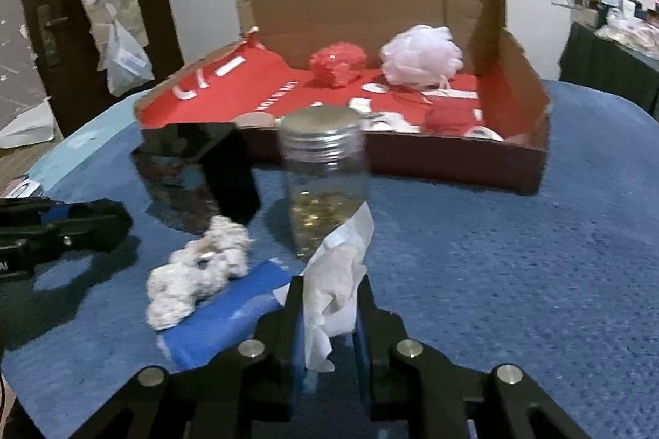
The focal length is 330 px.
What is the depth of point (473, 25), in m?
0.344
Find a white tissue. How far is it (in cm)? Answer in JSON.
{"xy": [333, 274], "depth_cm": 10.5}
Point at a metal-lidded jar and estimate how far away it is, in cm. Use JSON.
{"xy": [321, 140], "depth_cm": 14.0}
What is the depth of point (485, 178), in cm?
20.2
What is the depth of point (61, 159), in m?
0.405
